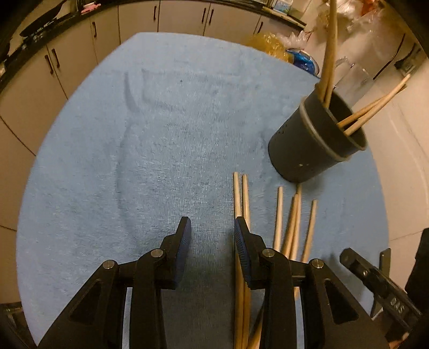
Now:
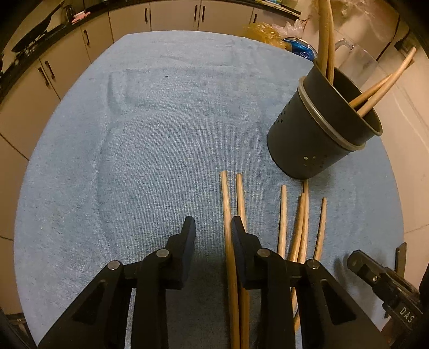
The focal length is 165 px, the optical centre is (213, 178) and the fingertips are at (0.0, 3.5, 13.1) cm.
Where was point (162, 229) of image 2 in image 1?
[179, 218]
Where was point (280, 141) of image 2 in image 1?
[280, 149]
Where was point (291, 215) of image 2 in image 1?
[286, 213]
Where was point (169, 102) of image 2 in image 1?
[184, 106]
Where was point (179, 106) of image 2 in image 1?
[193, 110]
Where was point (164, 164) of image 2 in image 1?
[181, 161]
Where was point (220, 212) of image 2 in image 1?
[228, 205]
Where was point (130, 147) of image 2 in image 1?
[149, 144]
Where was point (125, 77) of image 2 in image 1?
[141, 77]
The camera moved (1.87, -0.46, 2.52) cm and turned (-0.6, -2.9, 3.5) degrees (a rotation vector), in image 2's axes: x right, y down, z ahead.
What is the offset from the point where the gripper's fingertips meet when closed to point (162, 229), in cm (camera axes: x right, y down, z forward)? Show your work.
In image 1: (179, 218)
Lens distortion: small
Without the rotation = (179, 218) rotated by (0.6, 2.9, -3.5) degrees = (190, 218)
Parallax in x = 190 − 162 = 28 px
Pixels from centre = 190 − 213 = -23 px
Depth = (focal length × move right − pixels from centre × move ahead) / parallax = (165 × 1.87 − (-23) × 2.52) / 28 = (308.55 − (-57.96)) / 28 = 366.51 / 28 = 13.1 cm
Right of the camera ≈ -4.3 cm
Down from the camera ≈ 4.3 cm
Offset = (right, down, depth) − fingertips = (-4.3, 4.3, 13.1) − (0.0, 3.5, 13.1) = (-4.3, 0.8, 0.0) cm
Between the fingers? maybe
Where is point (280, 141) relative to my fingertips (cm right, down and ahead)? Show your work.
In image 1: (280, 149)
Lens distortion: small
Without the rotation = (280, 149) rotated by (0.6, 2.9, -3.5) degrees = (288, 142)
Parallax in x = 288 − 280 = 8 px, too small to triangulate
Depth by eye ≈ 14.2 cm
Right of the camera ≈ 6.3 cm
Down from the camera ≈ -3.5 cm
Offset = (right, down, depth) − fingertips = (6.3, -3.5, 14.2) − (0.0, 3.5, 13.1) = (6.3, -7.0, 1.1) cm
Between the fingers? no
